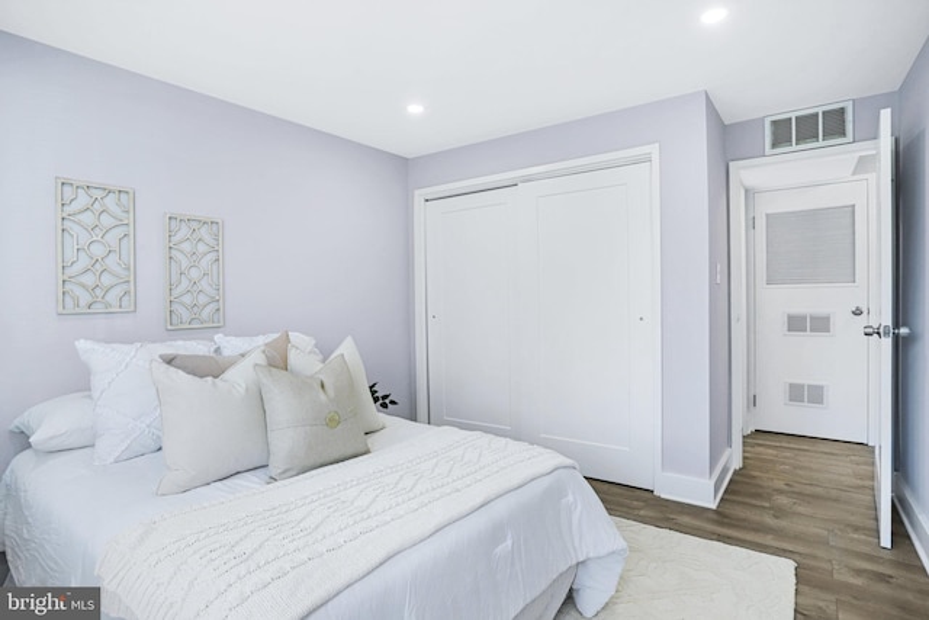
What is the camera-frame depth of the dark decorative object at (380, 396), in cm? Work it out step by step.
Edges: (369, 384), (391, 408)
Actual size across the line of sight: about 25.1 cm
Size in pixels = sqrt((391 - 369)^2 + (408 - 384)^2) = 33 px
Focal length: about 500 px
Depth = focal length * actual size / size in pixels = 500 * 25.1 / 33 = 380.3 cm
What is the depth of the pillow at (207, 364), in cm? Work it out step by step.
Edges: (159, 356), (243, 356)
Actual size across the line of sight: about 36.3 cm
Size in pixels = 243 - 159 = 84 px
Depth = focal length * actual size / size in pixels = 500 * 36.3 / 84 = 216.1 cm
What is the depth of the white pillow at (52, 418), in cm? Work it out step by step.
Edges: (10, 429), (93, 415)
Actual size across the line of sight: about 35.3 cm
Size in pixels = sqrt((93 - 10)^2 + (429 - 415)^2) = 84 px
Depth = focal length * actual size / size in pixels = 500 * 35.3 / 84 = 210.1 cm
